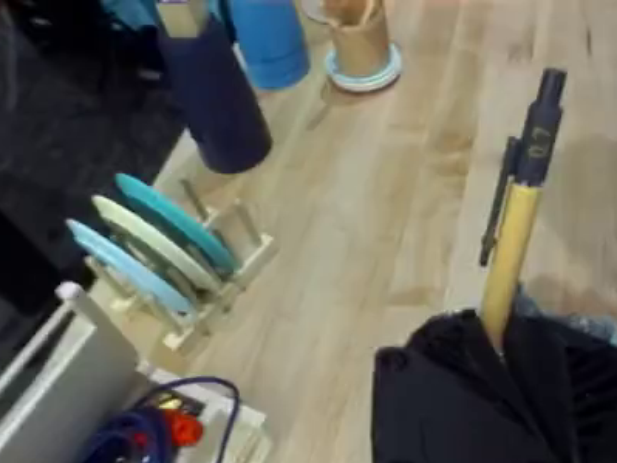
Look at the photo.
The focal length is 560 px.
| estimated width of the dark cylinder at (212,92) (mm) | 67 |
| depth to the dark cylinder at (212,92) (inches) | 20 |
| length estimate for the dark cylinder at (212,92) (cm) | 13 |
